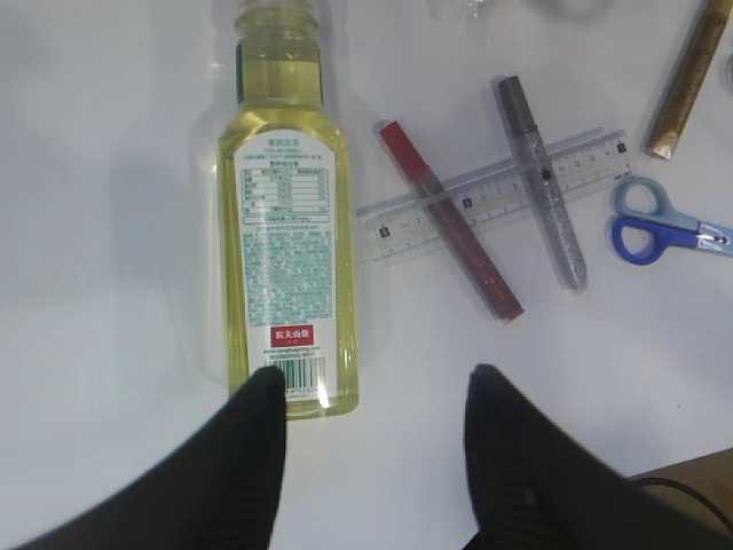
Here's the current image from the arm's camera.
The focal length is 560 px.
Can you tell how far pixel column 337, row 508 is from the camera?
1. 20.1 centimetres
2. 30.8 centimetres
2.
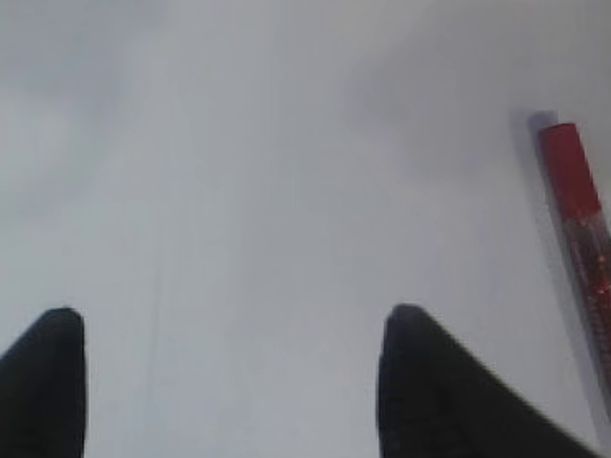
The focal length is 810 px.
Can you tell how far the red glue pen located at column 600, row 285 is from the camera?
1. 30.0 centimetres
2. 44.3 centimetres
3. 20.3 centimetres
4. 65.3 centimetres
1.
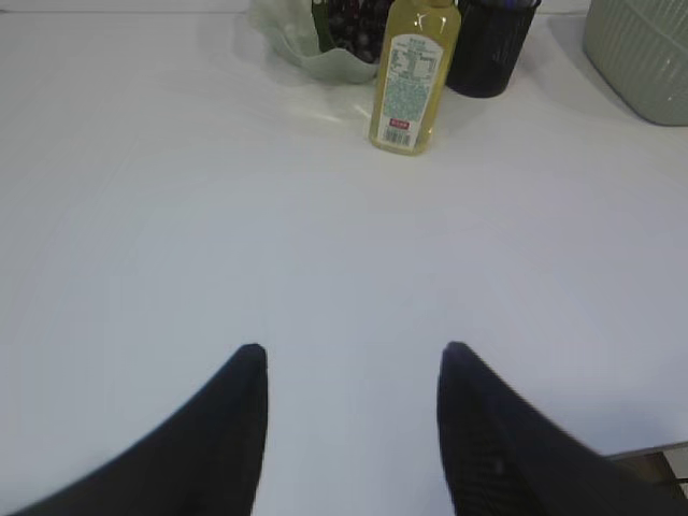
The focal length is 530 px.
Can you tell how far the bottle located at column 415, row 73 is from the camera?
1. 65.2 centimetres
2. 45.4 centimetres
2.
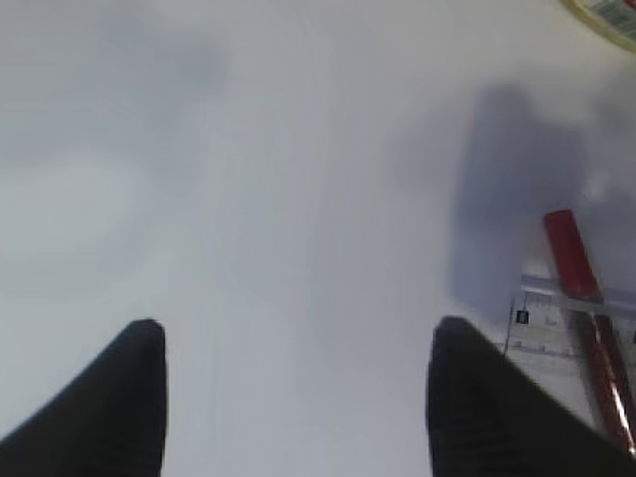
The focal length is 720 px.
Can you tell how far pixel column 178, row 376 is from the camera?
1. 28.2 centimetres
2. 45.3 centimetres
1.
